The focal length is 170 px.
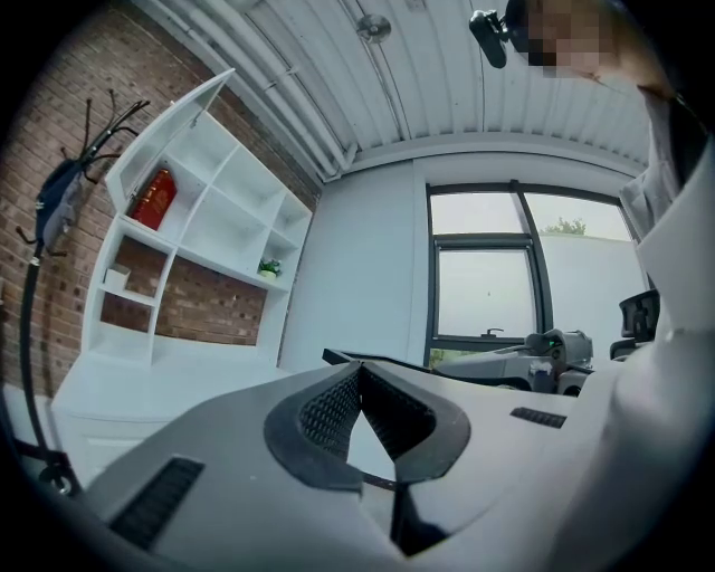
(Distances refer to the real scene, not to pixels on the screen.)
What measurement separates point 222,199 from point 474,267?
1886mm

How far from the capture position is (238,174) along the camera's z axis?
897mm

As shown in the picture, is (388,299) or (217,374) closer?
(217,374)

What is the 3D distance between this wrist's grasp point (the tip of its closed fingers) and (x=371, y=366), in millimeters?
12

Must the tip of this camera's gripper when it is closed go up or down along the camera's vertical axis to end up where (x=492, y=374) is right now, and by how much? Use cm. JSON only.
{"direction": "down", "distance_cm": 2.3}

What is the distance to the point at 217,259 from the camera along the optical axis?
700mm

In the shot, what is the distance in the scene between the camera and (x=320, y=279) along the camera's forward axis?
152.2 centimetres

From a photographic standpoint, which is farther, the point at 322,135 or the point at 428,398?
the point at 322,135

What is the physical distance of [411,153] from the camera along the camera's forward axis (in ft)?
4.803

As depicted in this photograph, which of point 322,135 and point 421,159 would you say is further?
point 421,159

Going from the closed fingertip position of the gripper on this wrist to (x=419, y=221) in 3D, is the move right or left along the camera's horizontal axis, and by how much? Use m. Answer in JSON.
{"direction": "right", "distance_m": 0.485}

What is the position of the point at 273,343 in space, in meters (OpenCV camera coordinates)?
(-0.604, 0.420, 1.075)

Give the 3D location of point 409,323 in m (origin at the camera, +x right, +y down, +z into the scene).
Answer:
(0.338, 0.268, 1.099)

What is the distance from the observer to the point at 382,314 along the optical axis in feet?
3.917

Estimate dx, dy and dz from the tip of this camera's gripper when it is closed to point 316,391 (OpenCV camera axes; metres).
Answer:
(-0.028, -0.002, -0.039)

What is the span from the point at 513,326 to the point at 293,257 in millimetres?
1834

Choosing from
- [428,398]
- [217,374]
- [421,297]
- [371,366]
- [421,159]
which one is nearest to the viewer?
[428,398]

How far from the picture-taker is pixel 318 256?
1622mm

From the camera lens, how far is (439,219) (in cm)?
160.0

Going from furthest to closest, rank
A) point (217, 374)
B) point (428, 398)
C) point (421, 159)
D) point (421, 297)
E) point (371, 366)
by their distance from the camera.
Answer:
point (421, 159) > point (421, 297) > point (217, 374) > point (371, 366) > point (428, 398)

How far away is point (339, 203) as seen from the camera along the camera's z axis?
1.761 meters

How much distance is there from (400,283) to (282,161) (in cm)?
159.7

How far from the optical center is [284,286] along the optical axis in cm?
111.5

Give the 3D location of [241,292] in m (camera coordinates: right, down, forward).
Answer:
(-0.873, 0.062, 1.109)

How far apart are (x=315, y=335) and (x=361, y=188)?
1.576 metres

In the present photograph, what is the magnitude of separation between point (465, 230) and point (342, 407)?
1.823 metres

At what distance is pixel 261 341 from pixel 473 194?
2463mm
